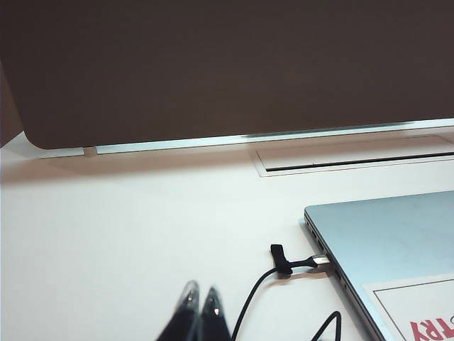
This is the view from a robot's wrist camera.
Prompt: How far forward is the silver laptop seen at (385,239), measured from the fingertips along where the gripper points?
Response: 0.198m

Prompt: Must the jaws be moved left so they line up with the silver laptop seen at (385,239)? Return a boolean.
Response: false

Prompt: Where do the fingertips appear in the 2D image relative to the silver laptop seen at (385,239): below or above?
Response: below

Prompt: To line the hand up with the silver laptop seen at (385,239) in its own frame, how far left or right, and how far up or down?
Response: right: 0.166m; down: 0.146m

